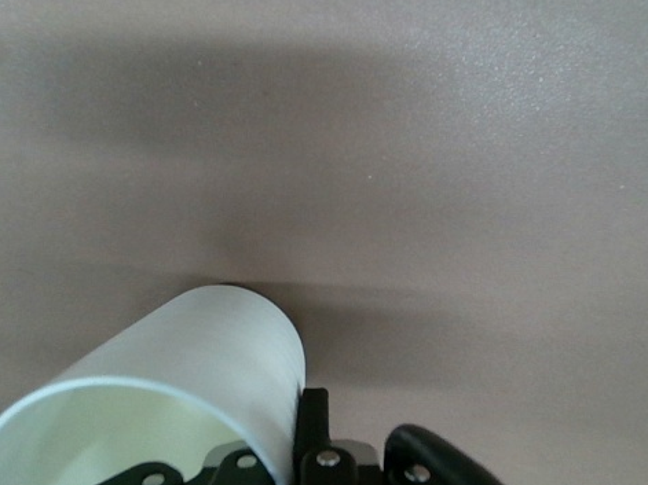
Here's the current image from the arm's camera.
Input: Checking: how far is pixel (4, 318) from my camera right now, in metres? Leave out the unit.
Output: 0.195
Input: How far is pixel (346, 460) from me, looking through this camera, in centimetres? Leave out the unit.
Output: 11.8
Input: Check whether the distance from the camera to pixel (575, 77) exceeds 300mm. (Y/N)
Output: N
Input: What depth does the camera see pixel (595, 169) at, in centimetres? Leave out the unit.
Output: 16.7
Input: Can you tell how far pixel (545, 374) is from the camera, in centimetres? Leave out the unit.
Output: 18.8
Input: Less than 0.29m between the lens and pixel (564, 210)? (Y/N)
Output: Y
